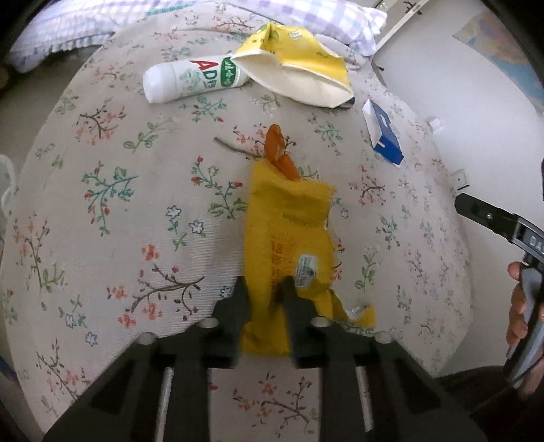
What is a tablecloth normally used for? It is used to cover a table, to protect it or make it look nice.
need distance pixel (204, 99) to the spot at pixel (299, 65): approximately 0.099 metres
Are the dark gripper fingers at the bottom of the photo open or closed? The gripper looks open, with a gap between its two fingers.
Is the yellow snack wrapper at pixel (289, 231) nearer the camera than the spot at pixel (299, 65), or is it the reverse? the yellow snack wrapper
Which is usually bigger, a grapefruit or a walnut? A grapefruit is usually bigger than a walnut.
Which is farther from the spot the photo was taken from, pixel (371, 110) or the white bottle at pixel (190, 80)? pixel (371, 110)
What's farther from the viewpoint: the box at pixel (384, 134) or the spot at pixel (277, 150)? the box
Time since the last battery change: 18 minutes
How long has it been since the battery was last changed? It has been 18 minutes since the last battery change.
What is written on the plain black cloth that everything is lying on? The cloth isn't plain black; it's a pale fabric with a pattern of flowers and sprigs.
